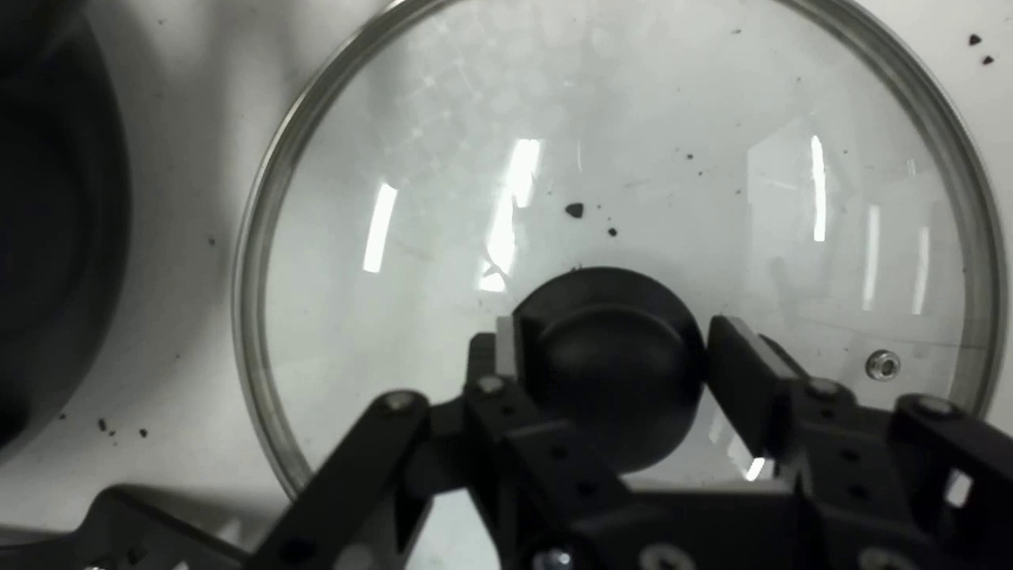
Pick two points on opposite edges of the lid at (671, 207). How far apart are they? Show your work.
Real size: about 23.8 cm
Edge pixels: (238, 259), (980, 171)
Apparent size = sqrt((980 - 238)^2 + (259 - 171)^2) = 747 px
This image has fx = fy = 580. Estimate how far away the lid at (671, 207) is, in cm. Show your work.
Distance = focal length * real size / apparent size = 580 * 23.8 / 747 = 18.5 cm
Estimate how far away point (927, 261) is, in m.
0.19
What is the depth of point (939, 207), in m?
0.18
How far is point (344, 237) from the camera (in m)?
0.20
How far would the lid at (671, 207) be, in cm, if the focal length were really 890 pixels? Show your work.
Distance = focal length * real size / apparent size = 890 * 23.8 / 747 = 28.4 cm
